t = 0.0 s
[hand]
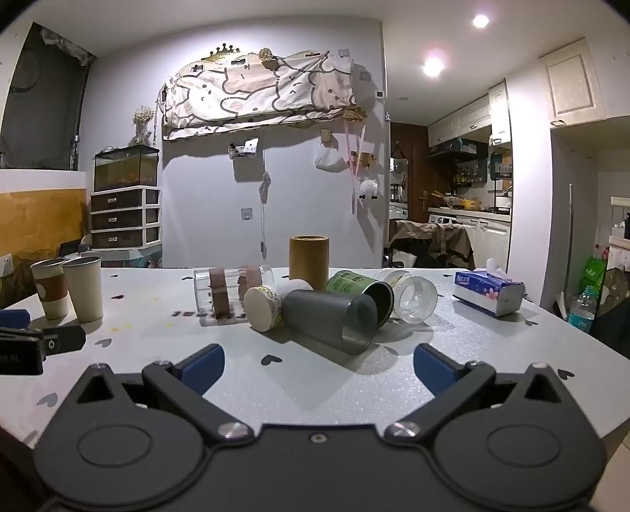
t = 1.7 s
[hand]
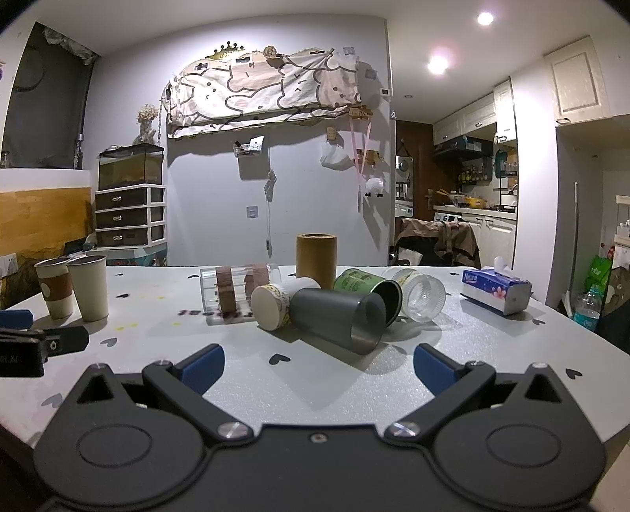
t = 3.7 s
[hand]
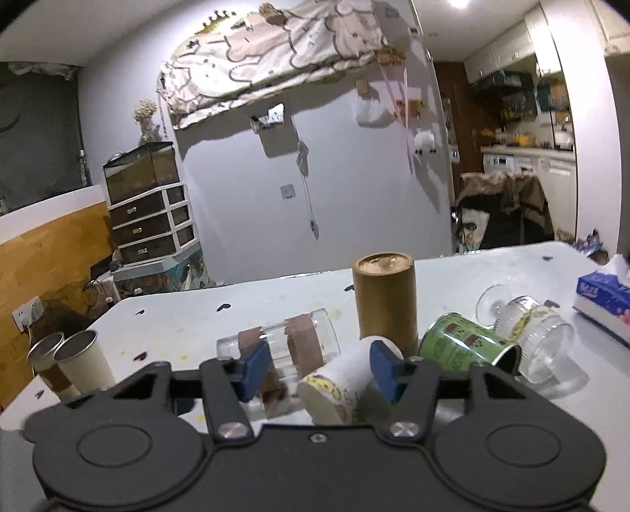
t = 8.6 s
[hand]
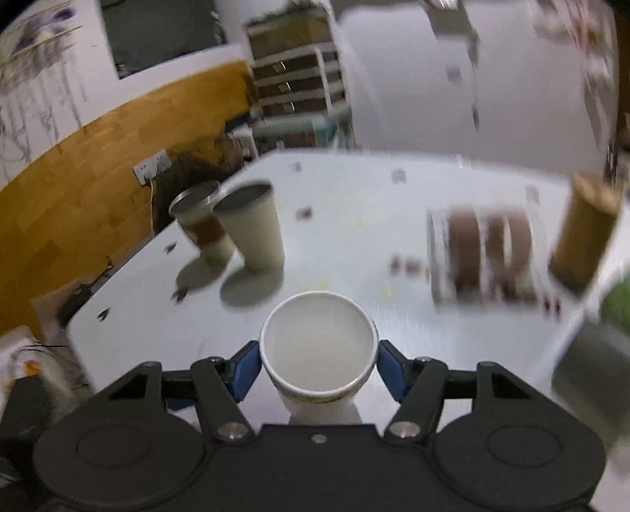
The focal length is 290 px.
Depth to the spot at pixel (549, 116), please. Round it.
73cm

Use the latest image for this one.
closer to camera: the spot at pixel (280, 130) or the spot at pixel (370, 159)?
the spot at pixel (370, 159)

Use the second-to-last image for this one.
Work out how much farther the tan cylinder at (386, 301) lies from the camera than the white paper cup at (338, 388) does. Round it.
6cm

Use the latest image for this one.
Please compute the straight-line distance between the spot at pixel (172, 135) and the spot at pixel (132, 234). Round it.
47cm

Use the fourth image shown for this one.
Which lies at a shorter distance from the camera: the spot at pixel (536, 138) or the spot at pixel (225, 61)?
the spot at pixel (536, 138)

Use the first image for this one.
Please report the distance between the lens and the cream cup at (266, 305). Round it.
40cm

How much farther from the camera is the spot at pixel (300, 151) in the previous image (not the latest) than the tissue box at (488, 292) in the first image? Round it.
67cm

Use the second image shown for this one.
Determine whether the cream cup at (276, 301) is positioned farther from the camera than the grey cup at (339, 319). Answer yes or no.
yes

